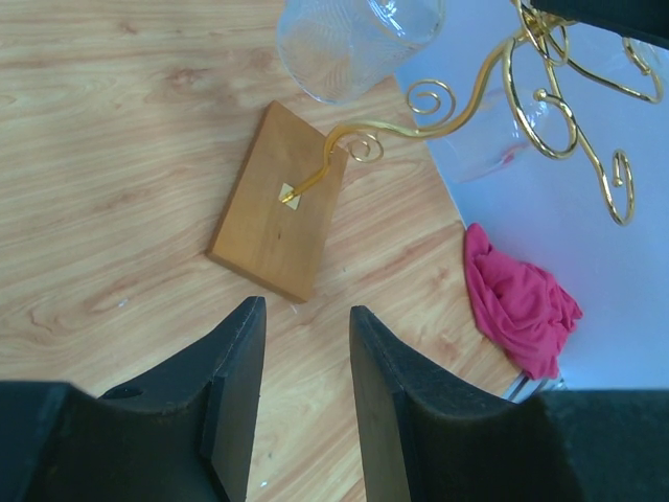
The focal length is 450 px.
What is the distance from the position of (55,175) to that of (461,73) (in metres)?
0.600

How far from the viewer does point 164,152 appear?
1.475ft

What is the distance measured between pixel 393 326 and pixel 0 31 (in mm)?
514

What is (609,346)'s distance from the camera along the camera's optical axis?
72.5cm

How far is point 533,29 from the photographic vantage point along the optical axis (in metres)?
0.276

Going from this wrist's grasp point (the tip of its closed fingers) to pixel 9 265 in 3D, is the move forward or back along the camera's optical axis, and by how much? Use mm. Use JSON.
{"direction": "forward", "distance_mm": 195}

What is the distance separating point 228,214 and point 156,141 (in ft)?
0.340

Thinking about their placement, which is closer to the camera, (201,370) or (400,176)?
(201,370)

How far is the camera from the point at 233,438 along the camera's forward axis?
90 millimetres

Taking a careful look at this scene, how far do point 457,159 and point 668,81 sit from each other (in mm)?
273

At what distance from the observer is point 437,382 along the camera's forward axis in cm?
8.4

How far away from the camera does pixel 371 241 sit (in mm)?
597

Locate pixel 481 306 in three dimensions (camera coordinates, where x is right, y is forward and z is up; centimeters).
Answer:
(21.6, 68.1, -8.3)

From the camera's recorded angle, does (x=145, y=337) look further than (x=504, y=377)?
No

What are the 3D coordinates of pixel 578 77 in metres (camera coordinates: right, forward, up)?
(0.325, 0.620, 0.231)

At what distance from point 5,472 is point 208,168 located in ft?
1.550

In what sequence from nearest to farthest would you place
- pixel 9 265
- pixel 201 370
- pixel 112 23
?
pixel 201 370
pixel 9 265
pixel 112 23

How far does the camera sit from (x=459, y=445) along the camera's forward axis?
0.156 ft

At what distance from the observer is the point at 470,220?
759 millimetres

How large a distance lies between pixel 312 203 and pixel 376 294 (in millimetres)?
146

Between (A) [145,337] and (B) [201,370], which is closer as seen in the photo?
(B) [201,370]

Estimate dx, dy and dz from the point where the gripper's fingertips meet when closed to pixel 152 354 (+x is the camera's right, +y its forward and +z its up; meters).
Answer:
(-0.154, 0.244, -0.072)

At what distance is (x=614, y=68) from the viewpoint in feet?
1.937

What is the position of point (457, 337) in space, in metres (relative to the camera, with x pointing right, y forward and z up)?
(0.174, 0.653, -0.123)

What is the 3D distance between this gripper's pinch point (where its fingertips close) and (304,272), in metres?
0.347

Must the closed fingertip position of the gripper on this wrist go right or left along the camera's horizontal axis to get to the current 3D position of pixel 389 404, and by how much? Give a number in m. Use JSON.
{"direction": "right", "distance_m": 0.018}

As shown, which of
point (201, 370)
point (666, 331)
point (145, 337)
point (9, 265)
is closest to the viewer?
point (201, 370)
